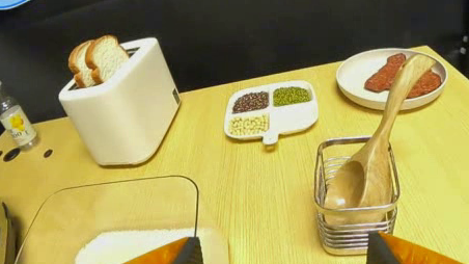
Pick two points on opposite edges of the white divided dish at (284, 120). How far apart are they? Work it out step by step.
True span ≈ 17.2 cm
Opposite edges: (223, 122), (318, 106)
Apparent span = sqrt((318 - 223)^2 + (122 - 106)^2) = 96 px
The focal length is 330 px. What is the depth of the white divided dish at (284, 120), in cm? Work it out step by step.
Distance from the camera = focal length * true span / apparent span = 330 * 17.2 / 96 = 59.1 cm
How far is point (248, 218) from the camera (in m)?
0.395
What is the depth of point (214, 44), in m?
0.819
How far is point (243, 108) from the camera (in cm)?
62.7
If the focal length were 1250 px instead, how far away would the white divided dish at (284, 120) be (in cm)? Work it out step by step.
Distance from the camera = focal length * true span / apparent span = 1250 * 17.2 / 96 = 224.0 cm
